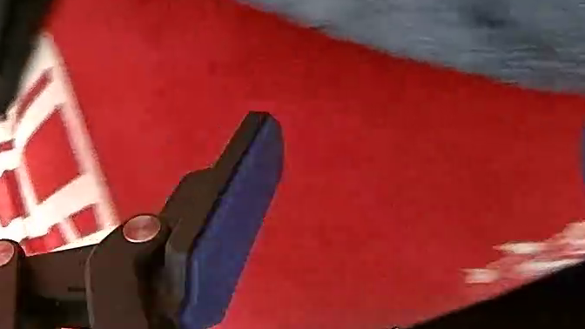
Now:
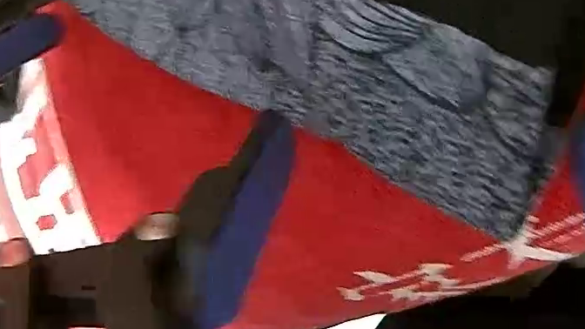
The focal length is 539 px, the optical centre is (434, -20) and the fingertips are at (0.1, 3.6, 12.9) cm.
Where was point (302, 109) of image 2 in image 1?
[532, 61]
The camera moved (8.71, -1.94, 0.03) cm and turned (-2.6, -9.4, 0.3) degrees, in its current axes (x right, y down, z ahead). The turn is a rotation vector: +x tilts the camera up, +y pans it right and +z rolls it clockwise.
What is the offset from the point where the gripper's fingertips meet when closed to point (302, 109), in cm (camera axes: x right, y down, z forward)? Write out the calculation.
Same point in image 1: (532, 61)
Lens distortion: small
With the camera's turn undone = (532, 61) rotated by (2.6, 9.4, -0.3) degrees = (627, 38)
Parallax in x = 627 − 302 = 325 px
Pixels from centre = 627 − 434 = 193 px
Depth = (focal length × move right − pixels from centre × move ahead) ÷ parallax = (539 × 8.71 − 193 × 0.03) ÷ 325 = (4694.69 − 5.79) ÷ 325 = 4688.9 ÷ 325 = 14.4 cm
Right of the camera ≈ -3.7 cm
Down from the camera ≈ 3.6 cm
Offset = (right, down, depth) − fingertips = (-3.7, 3.6, 14.4) − (0.1, 3.6, 12.9) = (-3.8, 0.0, 1.5) cm
Between the fingers? maybe
